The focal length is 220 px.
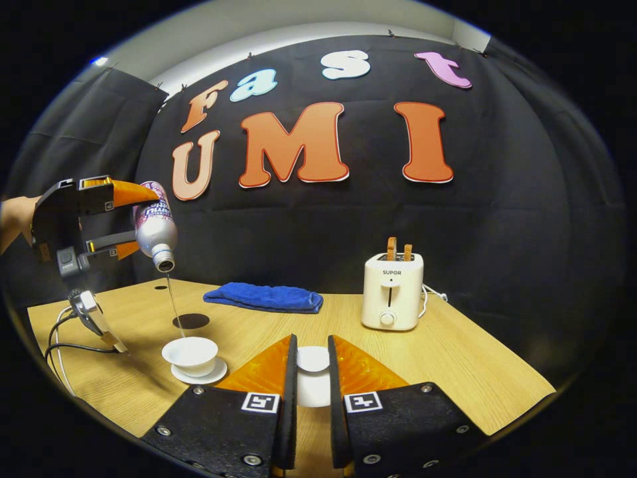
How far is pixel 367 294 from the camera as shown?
40.2 cm

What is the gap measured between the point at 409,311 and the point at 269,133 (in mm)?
705

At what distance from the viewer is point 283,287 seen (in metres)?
0.668

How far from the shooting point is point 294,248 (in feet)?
2.151

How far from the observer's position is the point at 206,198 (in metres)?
0.726

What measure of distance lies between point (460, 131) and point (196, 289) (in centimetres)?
107.8

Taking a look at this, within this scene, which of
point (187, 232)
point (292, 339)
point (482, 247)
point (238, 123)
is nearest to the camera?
point (292, 339)

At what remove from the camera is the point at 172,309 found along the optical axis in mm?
472

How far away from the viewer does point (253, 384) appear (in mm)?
79

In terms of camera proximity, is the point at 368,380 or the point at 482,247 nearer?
the point at 368,380

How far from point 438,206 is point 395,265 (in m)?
0.276

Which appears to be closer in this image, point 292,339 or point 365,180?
point 292,339

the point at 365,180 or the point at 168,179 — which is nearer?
the point at 365,180

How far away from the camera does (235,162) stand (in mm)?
677

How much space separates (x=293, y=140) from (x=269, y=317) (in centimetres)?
58.8

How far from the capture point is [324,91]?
1.805ft

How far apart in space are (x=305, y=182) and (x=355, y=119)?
0.271 meters

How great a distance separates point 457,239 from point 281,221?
53.1 cm

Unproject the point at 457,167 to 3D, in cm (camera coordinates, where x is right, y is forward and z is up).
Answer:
(38.4, 46.1, 22.4)

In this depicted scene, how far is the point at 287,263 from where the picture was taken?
0.669 m

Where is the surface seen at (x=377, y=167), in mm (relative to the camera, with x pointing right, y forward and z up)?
(164, 535, 221)

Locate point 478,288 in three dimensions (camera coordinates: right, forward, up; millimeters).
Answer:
(493, 496, -166)

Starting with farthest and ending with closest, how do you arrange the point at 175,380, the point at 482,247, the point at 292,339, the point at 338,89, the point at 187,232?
the point at 187,232
the point at 338,89
the point at 482,247
the point at 175,380
the point at 292,339
